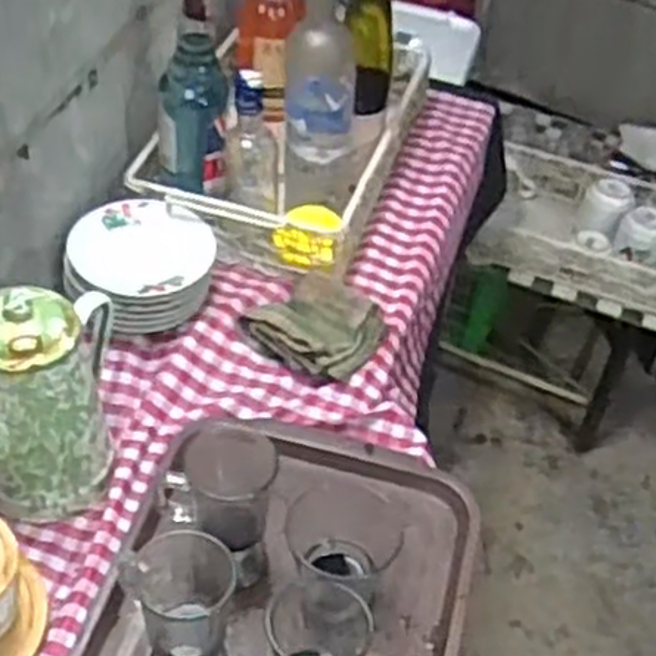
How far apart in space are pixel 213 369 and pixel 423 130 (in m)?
0.525

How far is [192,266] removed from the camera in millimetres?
1027

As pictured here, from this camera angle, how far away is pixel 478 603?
1.650 m

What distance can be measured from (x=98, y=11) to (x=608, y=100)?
1381 millimetres

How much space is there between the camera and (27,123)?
931 millimetres

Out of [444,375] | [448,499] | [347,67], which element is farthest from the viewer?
[444,375]

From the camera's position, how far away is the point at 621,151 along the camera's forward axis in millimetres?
1868

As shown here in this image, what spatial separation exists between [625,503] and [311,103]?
120.7 cm

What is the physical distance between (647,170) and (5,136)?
1295 mm

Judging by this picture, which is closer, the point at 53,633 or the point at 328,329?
the point at 53,633

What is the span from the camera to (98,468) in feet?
2.968

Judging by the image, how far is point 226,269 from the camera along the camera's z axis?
1117 mm

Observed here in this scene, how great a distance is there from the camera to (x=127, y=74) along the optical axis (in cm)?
112.7

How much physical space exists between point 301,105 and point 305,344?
272 mm

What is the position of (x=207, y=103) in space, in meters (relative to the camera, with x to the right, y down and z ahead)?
(-0.130, -0.237, 1.067)

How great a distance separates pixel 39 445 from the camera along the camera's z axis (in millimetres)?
841

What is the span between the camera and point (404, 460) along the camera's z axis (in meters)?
0.979

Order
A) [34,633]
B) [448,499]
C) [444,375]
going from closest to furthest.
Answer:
[34,633] < [448,499] < [444,375]

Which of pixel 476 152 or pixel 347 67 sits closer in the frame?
pixel 347 67

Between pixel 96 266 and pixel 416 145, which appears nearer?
pixel 96 266

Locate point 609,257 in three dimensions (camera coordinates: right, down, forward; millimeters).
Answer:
(468, -115, 1686)

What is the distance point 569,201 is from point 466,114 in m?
0.542

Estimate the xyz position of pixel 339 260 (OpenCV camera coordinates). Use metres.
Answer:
(0.012, -0.072, 1.081)
